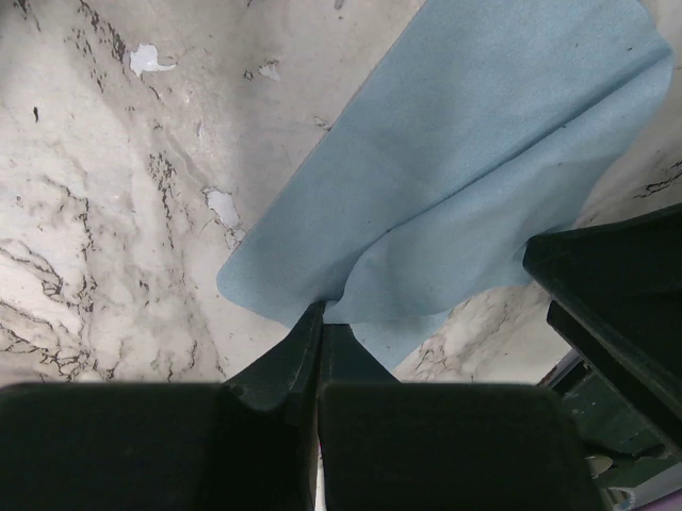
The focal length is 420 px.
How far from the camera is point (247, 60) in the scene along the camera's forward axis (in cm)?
9.6

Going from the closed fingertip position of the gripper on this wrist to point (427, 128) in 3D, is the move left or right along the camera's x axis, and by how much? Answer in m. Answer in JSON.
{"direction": "right", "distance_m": 0.029}

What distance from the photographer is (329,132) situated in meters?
0.109

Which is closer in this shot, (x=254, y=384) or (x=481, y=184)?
(x=254, y=384)

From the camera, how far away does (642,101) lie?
10.7 cm

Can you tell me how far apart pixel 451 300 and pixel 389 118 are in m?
0.068

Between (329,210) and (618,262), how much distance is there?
0.080 meters

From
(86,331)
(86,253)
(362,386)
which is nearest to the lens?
(362,386)

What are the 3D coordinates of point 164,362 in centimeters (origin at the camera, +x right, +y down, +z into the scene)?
(-7.1, 4.0, 16.3)

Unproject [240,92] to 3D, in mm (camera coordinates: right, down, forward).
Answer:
(-25, -41, 100)

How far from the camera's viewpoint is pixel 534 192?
121 mm

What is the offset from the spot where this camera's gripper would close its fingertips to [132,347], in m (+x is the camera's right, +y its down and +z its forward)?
(-0.073, 0.014, 0.007)

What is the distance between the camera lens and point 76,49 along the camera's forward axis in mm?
91

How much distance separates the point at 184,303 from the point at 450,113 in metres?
0.104

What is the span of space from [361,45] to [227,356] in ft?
0.398

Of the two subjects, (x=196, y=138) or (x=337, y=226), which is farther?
(x=337, y=226)

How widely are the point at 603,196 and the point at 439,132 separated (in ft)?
0.198

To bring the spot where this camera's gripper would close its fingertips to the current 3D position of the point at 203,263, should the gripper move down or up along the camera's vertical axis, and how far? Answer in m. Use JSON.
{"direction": "up", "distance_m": 0.018}

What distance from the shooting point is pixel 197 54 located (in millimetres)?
94

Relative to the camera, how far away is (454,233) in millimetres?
127

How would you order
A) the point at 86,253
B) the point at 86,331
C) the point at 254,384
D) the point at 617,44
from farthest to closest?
the point at 86,331 > the point at 86,253 > the point at 617,44 > the point at 254,384

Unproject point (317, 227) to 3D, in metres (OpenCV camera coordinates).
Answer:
(-0.008, -0.010, 0.128)

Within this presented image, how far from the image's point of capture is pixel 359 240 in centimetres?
13.2

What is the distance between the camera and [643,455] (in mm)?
248

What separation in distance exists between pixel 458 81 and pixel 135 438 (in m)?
0.102

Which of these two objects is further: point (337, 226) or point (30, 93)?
point (337, 226)

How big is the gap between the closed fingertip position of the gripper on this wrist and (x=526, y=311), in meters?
0.079
